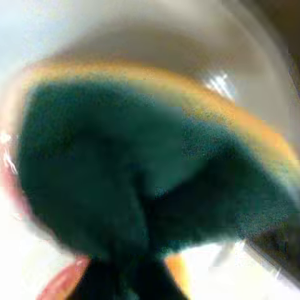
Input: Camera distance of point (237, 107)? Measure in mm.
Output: Roughly 118mm.
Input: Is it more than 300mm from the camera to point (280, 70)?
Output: no
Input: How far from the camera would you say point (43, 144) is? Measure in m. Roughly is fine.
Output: Its depth is about 0.08m.
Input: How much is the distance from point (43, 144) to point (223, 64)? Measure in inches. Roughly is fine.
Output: Roughly 3in.
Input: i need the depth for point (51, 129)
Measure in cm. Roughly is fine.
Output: That's 8cm.
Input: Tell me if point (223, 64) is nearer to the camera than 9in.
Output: yes
